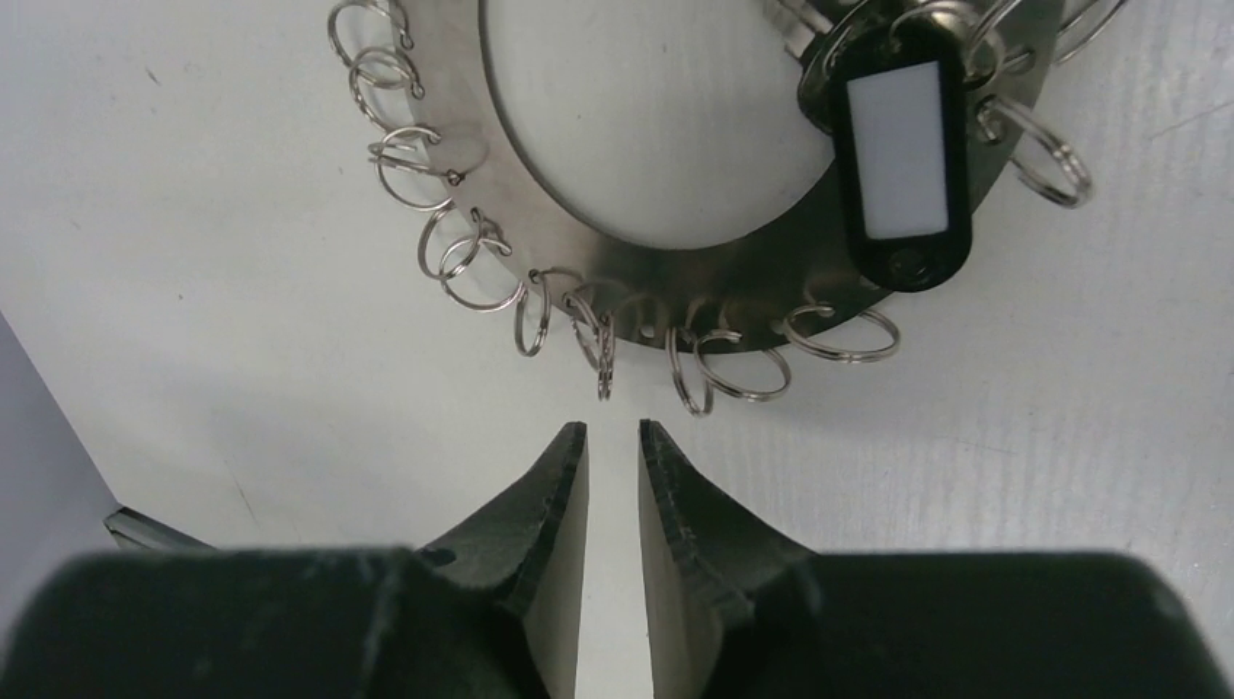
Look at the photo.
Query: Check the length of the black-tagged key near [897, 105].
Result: 46 mm
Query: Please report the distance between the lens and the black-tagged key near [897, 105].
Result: 107 mm
